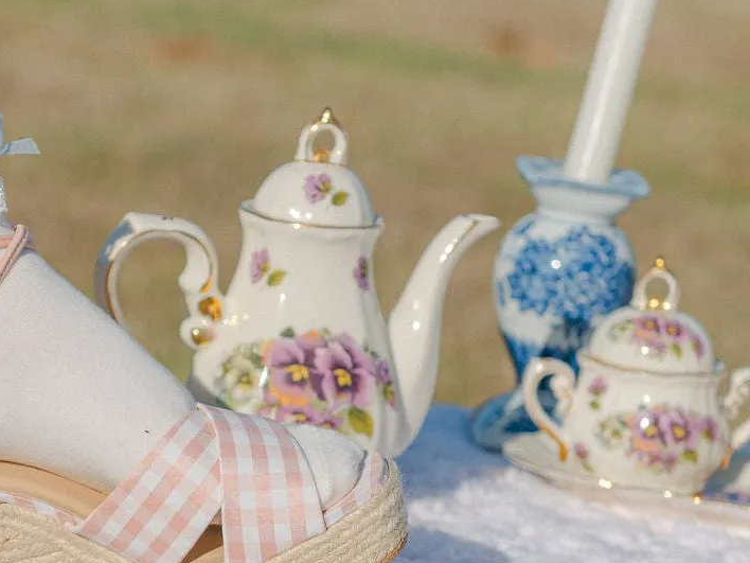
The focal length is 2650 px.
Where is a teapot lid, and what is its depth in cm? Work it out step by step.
Location: (317, 183)
Endpoints: (292, 221), (346, 134)
Size in the image = sqrt((346 - 292)^2 + (221 - 134)^2) = 102 px
Actual size: about 4.7 cm
Depth = focal length * actual size / size in the image = 2650 * 4.7 / 102 = 122.1 cm
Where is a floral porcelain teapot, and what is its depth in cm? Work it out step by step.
Location: (307, 303)
Endpoints: (131, 212), (433, 371)
Size in the image = sqrt((433 - 131)^2 + (371 - 212)^2) = 341 px
Actual size: about 15.7 cm
Depth = focal length * actual size / size in the image = 2650 * 15.7 / 341 = 122.0 cm
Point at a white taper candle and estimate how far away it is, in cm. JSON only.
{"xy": [630, 11], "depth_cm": 136.5}
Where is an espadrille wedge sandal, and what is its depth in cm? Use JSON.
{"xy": [72, 541], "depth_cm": 104.5}
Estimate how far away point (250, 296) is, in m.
1.22
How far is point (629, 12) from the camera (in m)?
1.36
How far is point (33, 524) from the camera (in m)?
1.05
